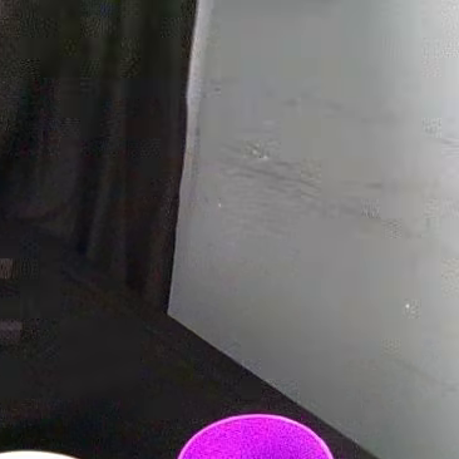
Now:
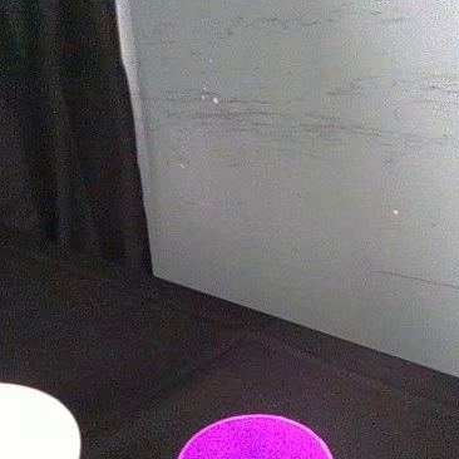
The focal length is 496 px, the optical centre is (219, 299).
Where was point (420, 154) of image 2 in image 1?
[442, 263]
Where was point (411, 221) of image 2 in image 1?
[421, 317]
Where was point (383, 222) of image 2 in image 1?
[394, 311]
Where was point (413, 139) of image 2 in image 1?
[438, 248]
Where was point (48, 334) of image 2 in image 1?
[84, 372]
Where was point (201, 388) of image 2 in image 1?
out of view
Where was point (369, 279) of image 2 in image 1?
[371, 356]
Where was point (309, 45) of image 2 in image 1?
[363, 138]
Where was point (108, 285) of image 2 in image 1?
[140, 327]
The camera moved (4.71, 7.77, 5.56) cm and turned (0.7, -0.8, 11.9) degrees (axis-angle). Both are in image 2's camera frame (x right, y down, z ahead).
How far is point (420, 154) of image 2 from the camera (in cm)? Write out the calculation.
In image 1: (442, 263)
Lens distortion: small
Corrected for the turn = (442, 263) rotated by (-0.7, 0.8, -11.9) degrees = (438, 223)
Shift in y = 223 − 154 = 69 px
Pixels from centre = 223 − 299 = -76 px
Depth = (focal length × move down − pixels from centre × move ahead) / shift = (496 × 7.77 − (-76) × 5.56) / 69 = (3853.92 − (-422.56)) / 69 = 4276.48 / 69 = 62.0 cm
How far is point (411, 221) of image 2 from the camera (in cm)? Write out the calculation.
In image 1: (421, 317)
Lens distortion: small
Corrected for the turn = (421, 317) rotated by (-0.7, 0.8, -11.9) degrees = (429, 280)
Shift in y = 280 − 221 = 59 px
Pixels from centre = 280 − 299 = -19 px
Depth = (focal length × move down − pixels from centre × move ahead) / shift = (496 × 7.77 − (-19) × 5.56) / 59 = (3853.92 − (-105.64)) / 59 = 3959.56 / 59 = 67.1 cm
